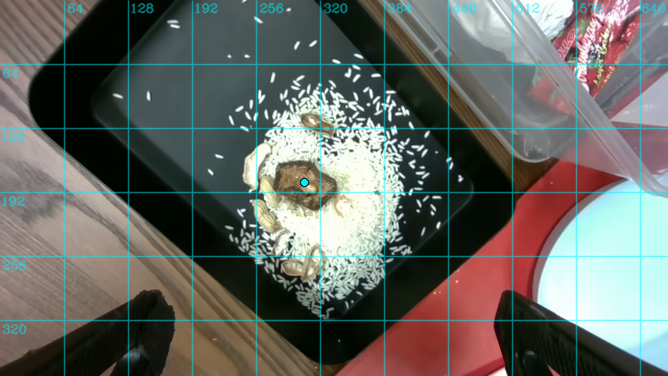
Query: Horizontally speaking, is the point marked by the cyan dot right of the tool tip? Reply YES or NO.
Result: NO
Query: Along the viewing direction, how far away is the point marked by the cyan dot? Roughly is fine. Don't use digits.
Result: Twenty-three centimetres
